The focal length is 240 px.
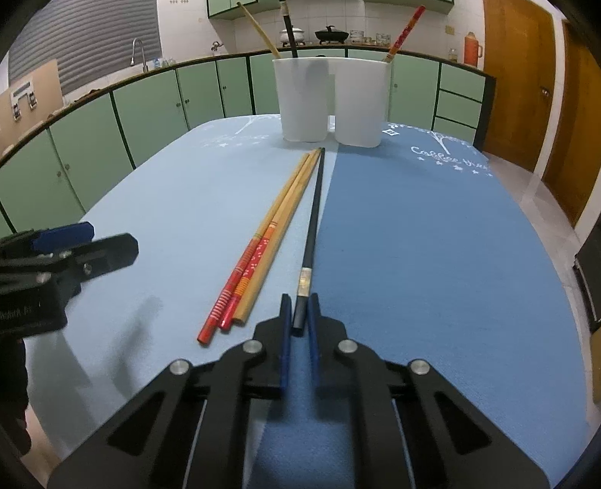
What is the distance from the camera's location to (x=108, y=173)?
992 mm

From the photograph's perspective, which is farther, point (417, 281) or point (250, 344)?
point (417, 281)

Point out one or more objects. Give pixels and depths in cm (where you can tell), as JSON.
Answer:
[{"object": "white two-compartment plastic utensil holder", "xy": [361, 104], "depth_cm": 25.0}, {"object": "table mat", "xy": [176, 209], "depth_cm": 20.9}, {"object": "pale band", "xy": [304, 282]}]

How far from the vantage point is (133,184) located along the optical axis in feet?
0.88

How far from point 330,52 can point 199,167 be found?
1.85 m

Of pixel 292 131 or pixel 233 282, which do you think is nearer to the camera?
pixel 233 282

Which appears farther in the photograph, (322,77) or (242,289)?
(322,77)

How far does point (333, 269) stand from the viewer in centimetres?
14.7

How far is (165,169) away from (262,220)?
8.33 inches

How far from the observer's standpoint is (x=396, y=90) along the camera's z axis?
1412 mm

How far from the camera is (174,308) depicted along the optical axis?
0.423 feet

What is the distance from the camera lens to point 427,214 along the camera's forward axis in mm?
184

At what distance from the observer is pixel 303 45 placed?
4.700ft

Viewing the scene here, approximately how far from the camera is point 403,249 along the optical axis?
0.16 metres

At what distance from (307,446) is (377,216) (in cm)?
16.6

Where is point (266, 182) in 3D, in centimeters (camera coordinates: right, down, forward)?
(-3.4, -6.3, 23.0)

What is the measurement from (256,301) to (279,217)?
72 millimetres

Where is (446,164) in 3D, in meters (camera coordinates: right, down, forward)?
(0.199, -0.109, 0.261)
